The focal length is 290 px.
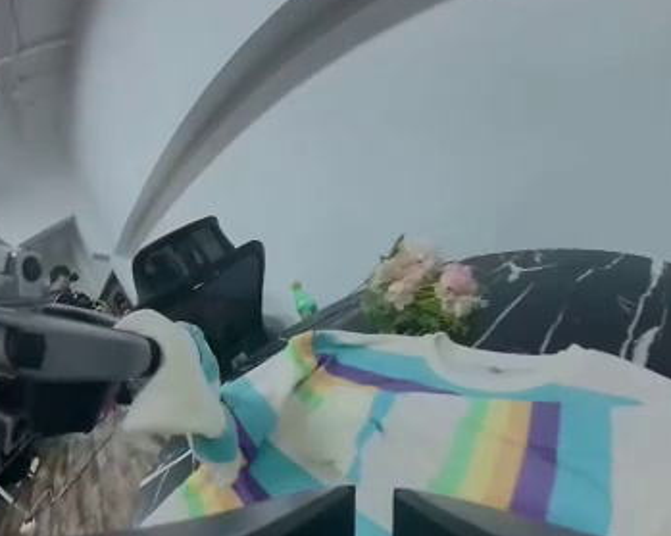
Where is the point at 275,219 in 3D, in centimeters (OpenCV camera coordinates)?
(-26.3, -21.6, 132.7)

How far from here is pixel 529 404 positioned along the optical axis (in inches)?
7.07

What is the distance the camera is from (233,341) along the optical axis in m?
1.101

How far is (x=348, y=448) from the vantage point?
0.219 meters

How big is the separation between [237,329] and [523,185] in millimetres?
1059

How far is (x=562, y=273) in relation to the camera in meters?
0.358

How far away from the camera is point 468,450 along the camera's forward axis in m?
0.167

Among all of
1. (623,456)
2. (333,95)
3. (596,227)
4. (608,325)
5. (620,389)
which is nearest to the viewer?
(623,456)

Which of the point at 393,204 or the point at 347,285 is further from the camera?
the point at 347,285

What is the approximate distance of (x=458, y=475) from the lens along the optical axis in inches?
5.99

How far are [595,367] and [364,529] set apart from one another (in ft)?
0.751

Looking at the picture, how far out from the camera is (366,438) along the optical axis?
0.222 m

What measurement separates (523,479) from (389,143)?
0.896 m

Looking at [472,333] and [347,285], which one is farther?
[347,285]

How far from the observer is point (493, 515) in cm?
5.6

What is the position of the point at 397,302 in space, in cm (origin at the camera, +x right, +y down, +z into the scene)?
(7.7, 4.2, 35.7)

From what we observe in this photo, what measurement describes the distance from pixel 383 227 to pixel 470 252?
301mm

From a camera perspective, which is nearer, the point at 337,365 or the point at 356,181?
the point at 337,365

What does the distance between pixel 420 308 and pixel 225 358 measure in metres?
0.910

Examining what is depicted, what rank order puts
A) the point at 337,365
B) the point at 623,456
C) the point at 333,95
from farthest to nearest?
the point at 333,95 → the point at 337,365 → the point at 623,456

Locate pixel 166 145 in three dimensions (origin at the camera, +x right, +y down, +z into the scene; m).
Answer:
(-0.829, -0.631, 1.380)

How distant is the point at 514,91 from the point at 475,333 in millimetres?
644

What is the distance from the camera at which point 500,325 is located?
0.997ft
